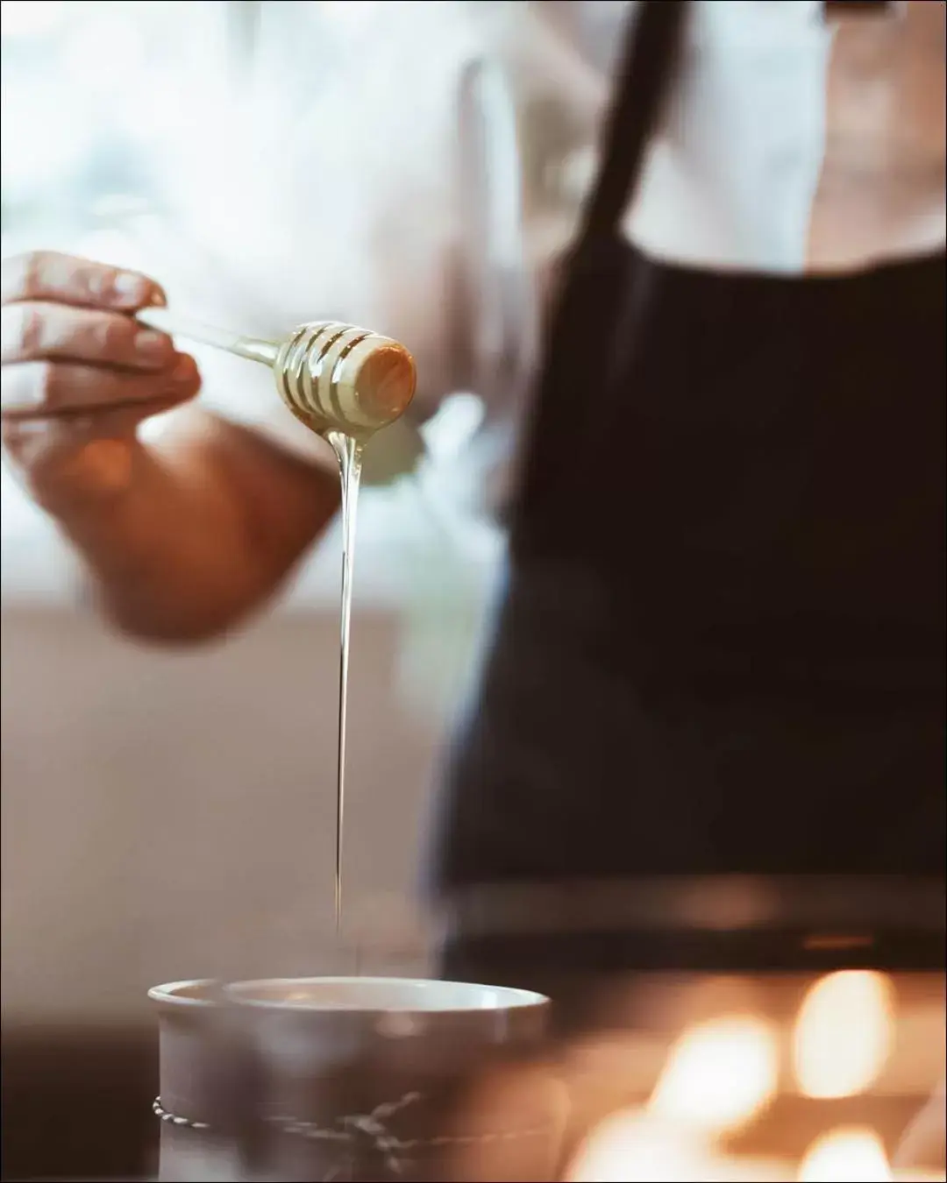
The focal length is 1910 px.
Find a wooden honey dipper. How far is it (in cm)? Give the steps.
Location: (318, 369)
Endpoints: (136, 315), (411, 398)
Size in the image = √((411 − 136)² + (398 − 315)²) = 287 px
Real size ≈ 8.3 cm
Depth = focal length × real size ÷ size in the image = 1910 × 8.3 ÷ 287 = 55.2 cm
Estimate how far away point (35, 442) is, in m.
0.83
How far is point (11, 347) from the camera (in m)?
0.79
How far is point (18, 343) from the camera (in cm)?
78.6
